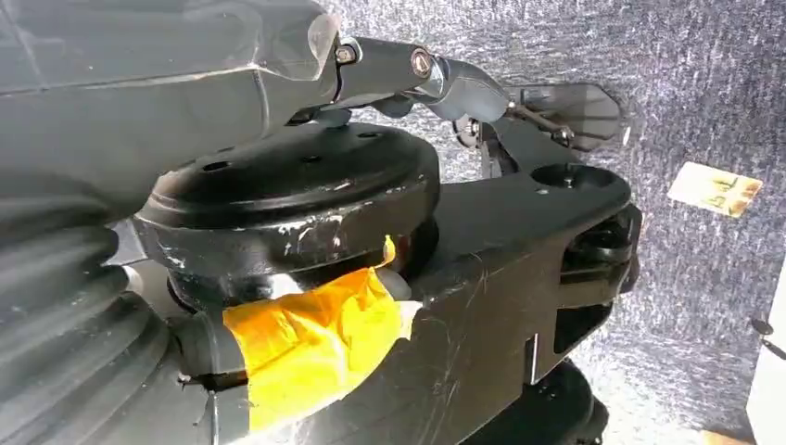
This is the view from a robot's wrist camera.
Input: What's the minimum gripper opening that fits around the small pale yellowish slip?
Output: 58 millimetres
